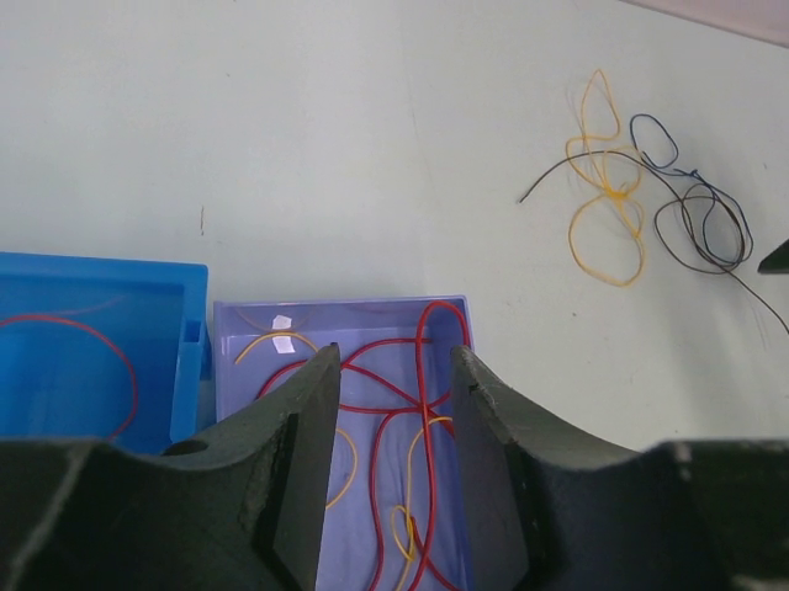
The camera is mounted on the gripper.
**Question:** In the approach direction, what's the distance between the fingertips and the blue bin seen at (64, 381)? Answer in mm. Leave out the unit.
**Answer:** 75

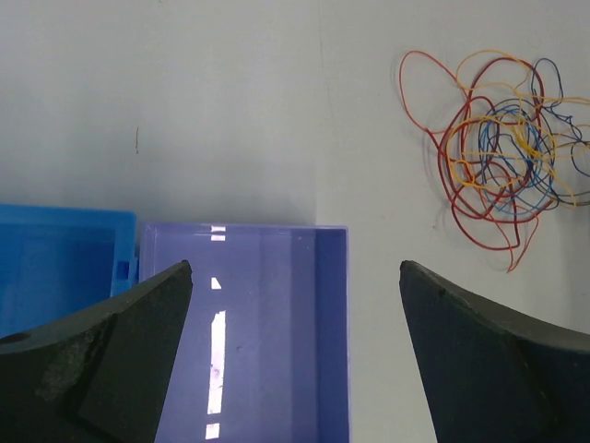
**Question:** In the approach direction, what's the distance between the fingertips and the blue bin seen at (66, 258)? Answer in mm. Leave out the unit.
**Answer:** 88

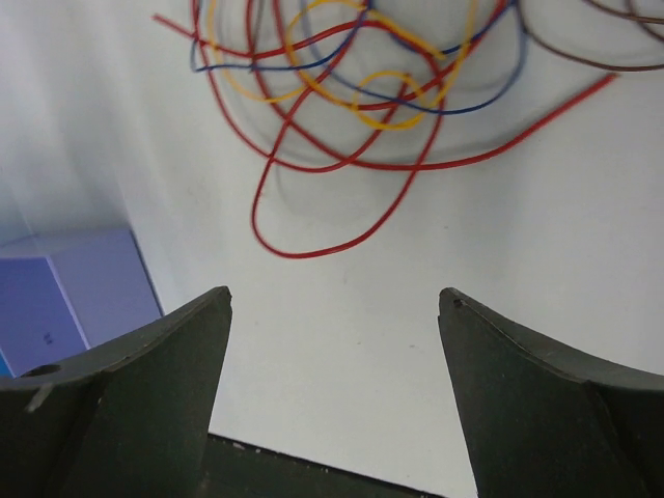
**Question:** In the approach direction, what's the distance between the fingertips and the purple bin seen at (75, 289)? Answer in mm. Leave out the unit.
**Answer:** 93

